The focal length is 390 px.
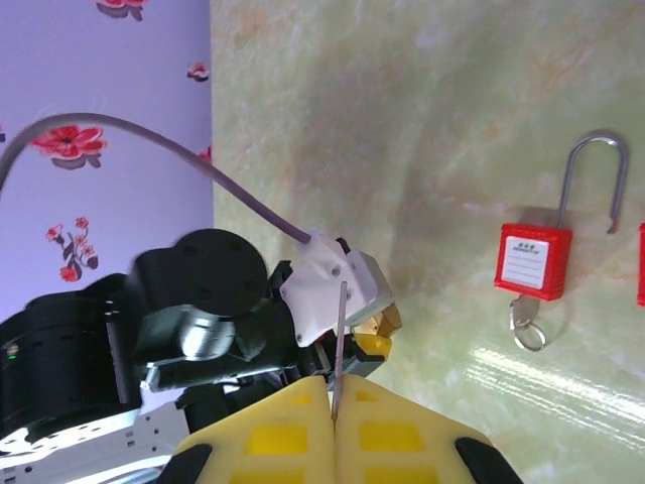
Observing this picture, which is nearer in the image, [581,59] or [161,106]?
[581,59]

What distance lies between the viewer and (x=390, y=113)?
36.6 cm

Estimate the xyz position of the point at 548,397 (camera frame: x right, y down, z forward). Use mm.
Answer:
(154, 107, 268)

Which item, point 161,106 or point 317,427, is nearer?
point 317,427

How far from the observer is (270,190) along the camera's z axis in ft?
1.820

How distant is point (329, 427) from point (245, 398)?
20.43 inches

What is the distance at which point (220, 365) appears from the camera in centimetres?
26.5

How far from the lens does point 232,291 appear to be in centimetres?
20.7

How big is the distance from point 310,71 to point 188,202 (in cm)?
44.5

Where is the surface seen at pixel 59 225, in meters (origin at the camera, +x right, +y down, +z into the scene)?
(-0.459, -0.030, 0.673)

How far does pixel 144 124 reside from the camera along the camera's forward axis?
734mm

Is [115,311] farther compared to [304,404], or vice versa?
[115,311]

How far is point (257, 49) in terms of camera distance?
558mm

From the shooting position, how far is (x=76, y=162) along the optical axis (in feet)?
2.217

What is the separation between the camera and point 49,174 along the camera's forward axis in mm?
656

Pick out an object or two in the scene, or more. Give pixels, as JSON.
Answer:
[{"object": "thin key", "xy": [341, 343]}]

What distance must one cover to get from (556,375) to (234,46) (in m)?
0.610

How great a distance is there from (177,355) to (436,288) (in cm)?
21.4
